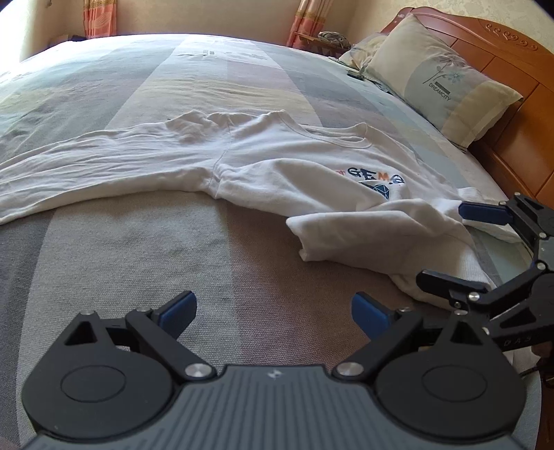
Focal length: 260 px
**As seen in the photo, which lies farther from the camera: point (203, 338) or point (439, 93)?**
point (439, 93)

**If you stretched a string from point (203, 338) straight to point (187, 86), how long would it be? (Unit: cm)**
44.8

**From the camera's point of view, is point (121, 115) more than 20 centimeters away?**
Yes.

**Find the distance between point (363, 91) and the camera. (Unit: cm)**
74.9

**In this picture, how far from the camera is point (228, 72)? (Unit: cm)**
52.3

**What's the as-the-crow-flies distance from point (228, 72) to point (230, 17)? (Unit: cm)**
189.4

